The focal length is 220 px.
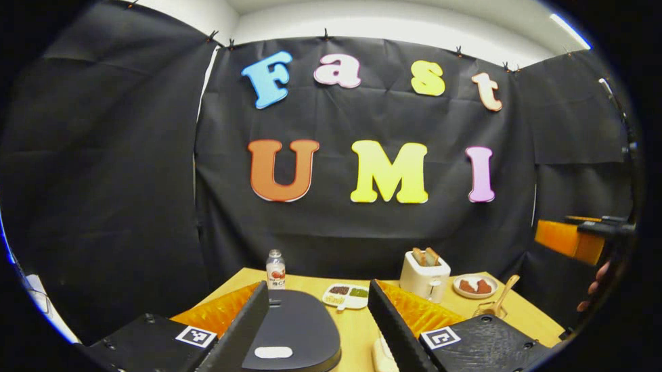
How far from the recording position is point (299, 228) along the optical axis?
87.2cm

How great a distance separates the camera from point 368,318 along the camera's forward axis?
1.601ft

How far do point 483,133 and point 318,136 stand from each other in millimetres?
780

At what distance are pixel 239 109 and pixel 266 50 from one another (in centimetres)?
42.1

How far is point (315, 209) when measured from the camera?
2.887ft

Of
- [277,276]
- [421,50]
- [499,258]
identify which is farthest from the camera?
[421,50]

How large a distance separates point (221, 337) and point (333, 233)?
2.687ft

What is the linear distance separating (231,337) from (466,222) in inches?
38.95

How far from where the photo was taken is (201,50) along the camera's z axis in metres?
0.74

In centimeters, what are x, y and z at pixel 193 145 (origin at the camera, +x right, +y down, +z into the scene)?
(-62.7, -21.3, 82.8)

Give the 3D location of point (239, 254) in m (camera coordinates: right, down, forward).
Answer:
(-0.427, 0.363, 0.896)

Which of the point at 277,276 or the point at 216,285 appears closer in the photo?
the point at 277,276

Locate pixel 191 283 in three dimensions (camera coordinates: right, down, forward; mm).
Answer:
(-650, 512, 755)

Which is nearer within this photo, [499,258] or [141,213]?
[141,213]

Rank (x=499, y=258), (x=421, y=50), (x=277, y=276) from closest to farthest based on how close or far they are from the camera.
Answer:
(x=277, y=276) < (x=499, y=258) < (x=421, y=50)

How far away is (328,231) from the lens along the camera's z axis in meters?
0.86

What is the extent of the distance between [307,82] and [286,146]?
37.0cm

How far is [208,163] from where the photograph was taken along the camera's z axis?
861 mm

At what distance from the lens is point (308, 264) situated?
0.85 metres

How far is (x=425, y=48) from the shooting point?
2.800 ft

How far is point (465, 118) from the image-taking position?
0.83m

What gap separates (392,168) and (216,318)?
88.0cm

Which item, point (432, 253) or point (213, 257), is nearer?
point (432, 253)
